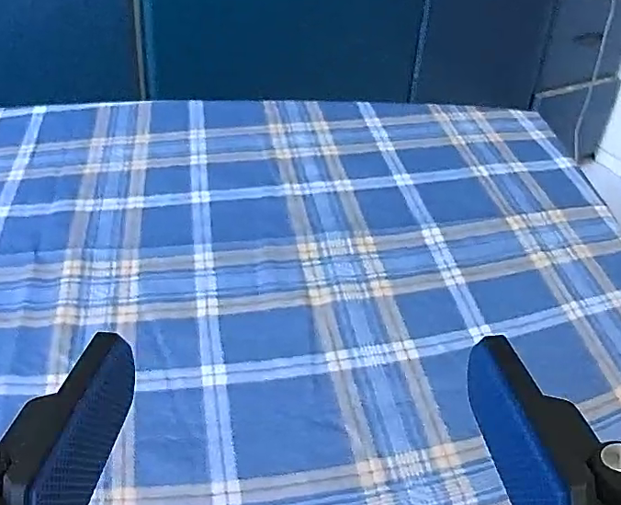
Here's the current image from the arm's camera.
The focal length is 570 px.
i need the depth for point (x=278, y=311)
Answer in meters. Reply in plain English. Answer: The z-distance from the camera to point (x=278, y=311) is 0.326 meters.
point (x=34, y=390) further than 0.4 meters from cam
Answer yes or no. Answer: No.
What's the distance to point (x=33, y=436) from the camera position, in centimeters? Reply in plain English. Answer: Point (x=33, y=436) appears at a camera distance of 7.9 centimeters.
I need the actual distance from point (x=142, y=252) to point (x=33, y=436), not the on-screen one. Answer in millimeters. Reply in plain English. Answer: The distance from point (x=142, y=252) to point (x=33, y=436) is 284 millimeters.
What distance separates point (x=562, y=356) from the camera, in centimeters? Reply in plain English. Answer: The camera is separated from point (x=562, y=356) by 30.4 centimeters.
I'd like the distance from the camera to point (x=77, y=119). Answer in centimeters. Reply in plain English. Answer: From the viewpoint of this photo, point (x=77, y=119) is 47.6 centimeters away.
